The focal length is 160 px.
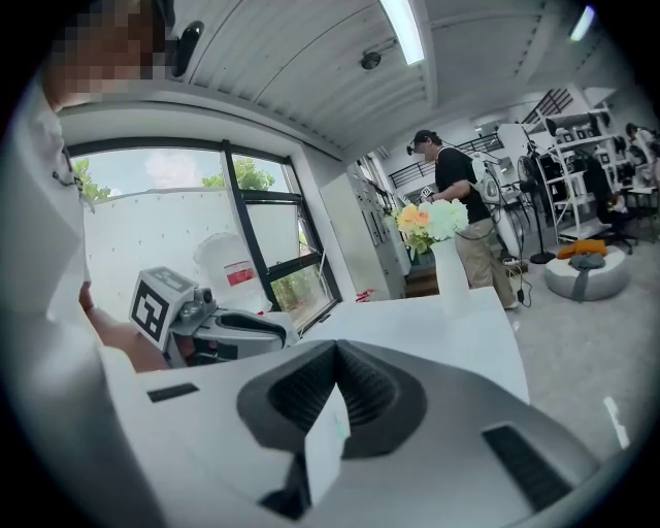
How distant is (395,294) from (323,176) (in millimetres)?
1890

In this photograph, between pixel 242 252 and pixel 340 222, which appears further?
pixel 340 222

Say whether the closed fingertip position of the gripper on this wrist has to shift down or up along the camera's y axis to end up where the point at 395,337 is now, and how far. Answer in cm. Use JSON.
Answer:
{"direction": "down", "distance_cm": 18.0}

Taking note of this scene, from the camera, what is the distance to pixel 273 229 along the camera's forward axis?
1681 mm

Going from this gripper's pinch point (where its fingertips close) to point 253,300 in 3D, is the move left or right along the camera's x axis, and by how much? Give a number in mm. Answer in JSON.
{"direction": "left", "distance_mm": 409}

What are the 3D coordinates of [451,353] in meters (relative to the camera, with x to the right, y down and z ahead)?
(0.272, 0.212, 0.281)

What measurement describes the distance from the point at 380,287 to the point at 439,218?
150.3 centimetres

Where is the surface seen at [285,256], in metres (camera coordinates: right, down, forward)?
(-0.560, -0.071, 1.732)

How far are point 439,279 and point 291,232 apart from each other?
1.746 metres

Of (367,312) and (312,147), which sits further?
(312,147)

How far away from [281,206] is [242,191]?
528mm

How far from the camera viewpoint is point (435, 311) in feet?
1.533

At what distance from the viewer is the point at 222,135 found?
45.27 inches

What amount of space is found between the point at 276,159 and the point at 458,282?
95.27 inches

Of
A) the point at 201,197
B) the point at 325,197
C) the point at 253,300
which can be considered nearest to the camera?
the point at 253,300

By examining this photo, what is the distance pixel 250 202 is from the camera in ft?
4.794

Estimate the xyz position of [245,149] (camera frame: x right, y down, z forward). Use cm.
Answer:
(-106.6, -137.4, 148.7)

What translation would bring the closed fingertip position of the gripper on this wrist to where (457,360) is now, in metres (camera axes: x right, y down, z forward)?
(0.276, 0.161, 0.147)

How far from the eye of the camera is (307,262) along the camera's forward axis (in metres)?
1.930

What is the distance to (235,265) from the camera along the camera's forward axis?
2.268 ft

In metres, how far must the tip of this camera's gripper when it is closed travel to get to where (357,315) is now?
0.635

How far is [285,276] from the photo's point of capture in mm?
1707

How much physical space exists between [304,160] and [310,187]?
40.6cm

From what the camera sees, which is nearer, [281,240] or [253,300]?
[253,300]

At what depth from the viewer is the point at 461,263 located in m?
0.377

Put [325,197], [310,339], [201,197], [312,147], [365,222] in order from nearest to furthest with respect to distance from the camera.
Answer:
[310,339], [201,197], [365,222], [325,197], [312,147]

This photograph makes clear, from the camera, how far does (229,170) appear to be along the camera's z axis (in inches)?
48.25
